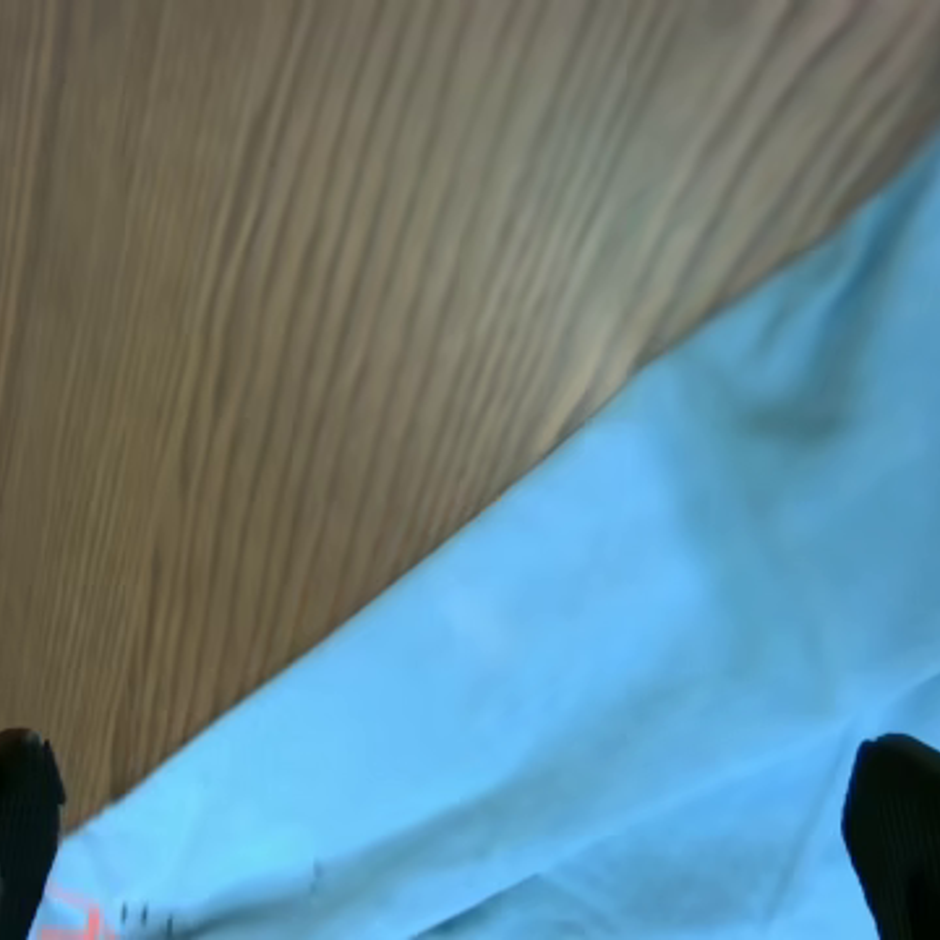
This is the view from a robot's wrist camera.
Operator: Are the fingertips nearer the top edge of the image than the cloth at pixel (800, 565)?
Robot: no
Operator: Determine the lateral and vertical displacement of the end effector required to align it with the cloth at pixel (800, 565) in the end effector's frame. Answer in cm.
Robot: 9.3cm to the right, 4.8cm down
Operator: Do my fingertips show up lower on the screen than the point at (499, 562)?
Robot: yes
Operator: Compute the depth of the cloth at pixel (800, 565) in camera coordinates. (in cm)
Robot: about 22.8cm
